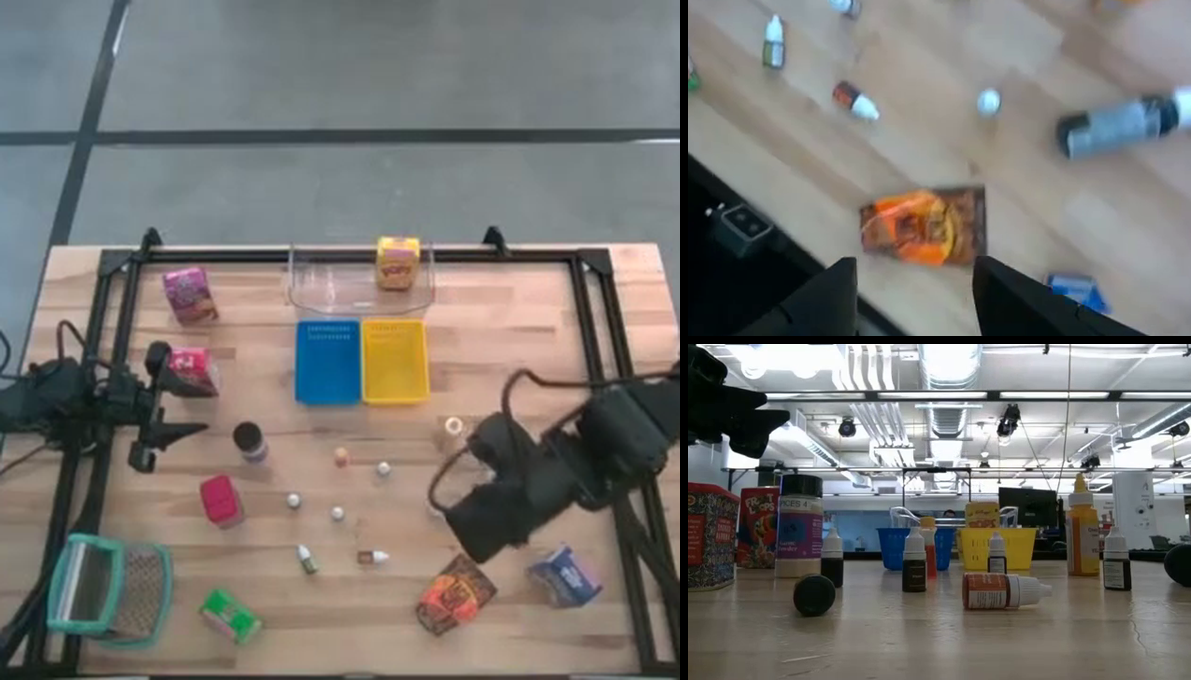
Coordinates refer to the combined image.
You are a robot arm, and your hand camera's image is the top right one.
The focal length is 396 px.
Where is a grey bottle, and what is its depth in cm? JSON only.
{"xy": [1130, 118], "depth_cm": 29.6}
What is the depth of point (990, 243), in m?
0.382
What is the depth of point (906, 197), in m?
0.388
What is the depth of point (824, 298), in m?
0.078
